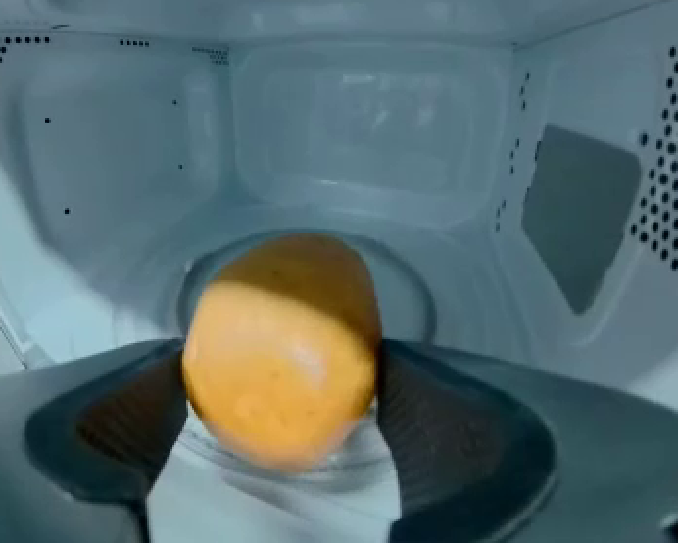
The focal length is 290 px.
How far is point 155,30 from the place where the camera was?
0.443ft

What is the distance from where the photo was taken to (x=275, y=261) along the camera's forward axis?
0.317 feet

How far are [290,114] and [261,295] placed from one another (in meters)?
0.248

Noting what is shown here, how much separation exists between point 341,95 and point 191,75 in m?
0.148

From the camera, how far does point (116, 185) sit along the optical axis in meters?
0.176

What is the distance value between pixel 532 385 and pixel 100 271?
0.240 meters

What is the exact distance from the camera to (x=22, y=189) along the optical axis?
0.336 ft

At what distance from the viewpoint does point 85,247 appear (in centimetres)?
16.0

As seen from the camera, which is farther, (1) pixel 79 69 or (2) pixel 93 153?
(2) pixel 93 153

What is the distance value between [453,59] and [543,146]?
0.373 ft

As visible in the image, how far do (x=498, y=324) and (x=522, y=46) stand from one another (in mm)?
199

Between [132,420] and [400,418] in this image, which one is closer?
[132,420]

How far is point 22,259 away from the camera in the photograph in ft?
0.373

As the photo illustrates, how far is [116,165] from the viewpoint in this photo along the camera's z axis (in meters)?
0.171

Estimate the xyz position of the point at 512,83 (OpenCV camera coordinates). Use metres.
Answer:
(0.151, -0.144, 0.202)

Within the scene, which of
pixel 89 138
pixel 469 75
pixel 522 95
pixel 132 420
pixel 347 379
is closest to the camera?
pixel 132 420

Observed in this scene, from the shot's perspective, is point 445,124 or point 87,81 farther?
point 445,124

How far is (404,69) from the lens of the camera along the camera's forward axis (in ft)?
0.738

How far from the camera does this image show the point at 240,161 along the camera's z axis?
0.302 meters

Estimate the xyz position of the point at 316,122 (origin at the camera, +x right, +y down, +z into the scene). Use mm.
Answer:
(-19, -148, 271)

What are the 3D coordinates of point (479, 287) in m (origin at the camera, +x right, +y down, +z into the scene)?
(0.102, 0.014, 0.217)

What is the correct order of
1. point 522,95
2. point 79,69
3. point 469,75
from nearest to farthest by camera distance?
point 79,69 < point 522,95 < point 469,75

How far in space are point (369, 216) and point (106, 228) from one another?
243 millimetres
